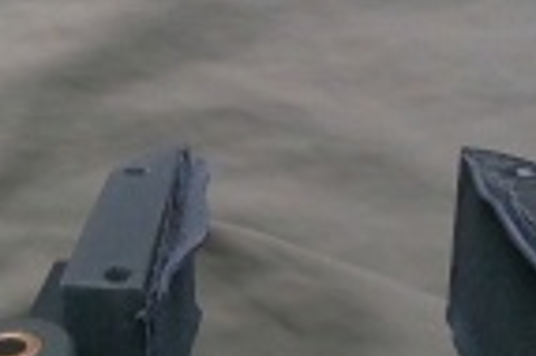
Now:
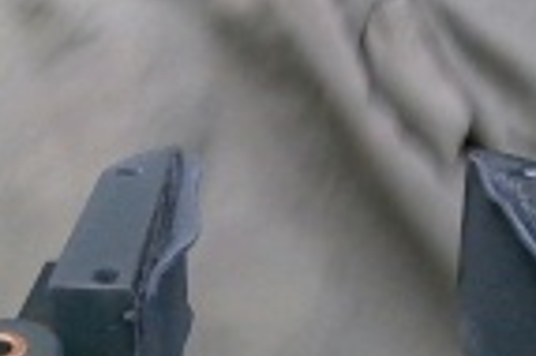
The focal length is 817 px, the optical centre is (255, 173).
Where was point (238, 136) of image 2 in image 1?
out of view
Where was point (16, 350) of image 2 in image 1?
on the gripper
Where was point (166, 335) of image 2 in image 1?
on the gripper
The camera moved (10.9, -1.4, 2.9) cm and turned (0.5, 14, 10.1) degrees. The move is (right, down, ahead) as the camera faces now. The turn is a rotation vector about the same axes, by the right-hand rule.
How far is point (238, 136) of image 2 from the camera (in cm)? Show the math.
In image 1: out of view, so can't triangulate
Depth ≈ 18.6 cm
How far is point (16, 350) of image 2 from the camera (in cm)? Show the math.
In image 1: it moves with the camera, so can't triangulate
Depth ≈ 6.6 cm
